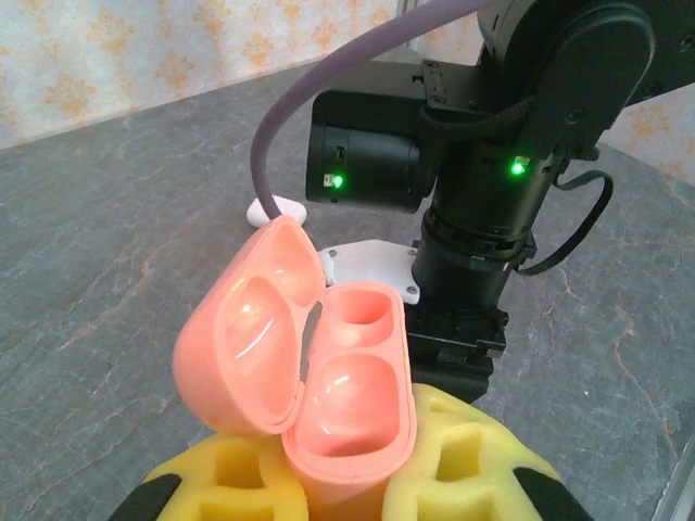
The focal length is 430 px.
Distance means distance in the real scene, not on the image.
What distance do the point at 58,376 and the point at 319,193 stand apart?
0.877ft

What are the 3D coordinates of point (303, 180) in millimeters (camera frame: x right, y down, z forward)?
(-47, -98, 520)

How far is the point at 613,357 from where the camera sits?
38.7 centimetres

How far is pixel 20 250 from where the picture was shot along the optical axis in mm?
406

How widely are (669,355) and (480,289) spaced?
0.937 ft

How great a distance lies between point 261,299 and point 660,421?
40.8 cm

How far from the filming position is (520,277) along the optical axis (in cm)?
44.4

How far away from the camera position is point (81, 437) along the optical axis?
0.978 feet

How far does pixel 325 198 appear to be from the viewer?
0.214 m

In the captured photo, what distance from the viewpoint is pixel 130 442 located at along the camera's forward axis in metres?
0.299

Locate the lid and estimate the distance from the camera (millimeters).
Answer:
(245,337), 71 millimeters

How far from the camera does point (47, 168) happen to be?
1.607ft

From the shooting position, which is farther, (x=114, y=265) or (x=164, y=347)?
(x=114, y=265)

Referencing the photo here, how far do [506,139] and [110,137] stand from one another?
528 mm

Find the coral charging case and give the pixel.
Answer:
(353, 402)

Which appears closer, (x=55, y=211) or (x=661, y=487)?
(x=661, y=487)

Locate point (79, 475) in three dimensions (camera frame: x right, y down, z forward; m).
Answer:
(-0.175, 0.143, 0.282)

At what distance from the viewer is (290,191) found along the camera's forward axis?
0.504m
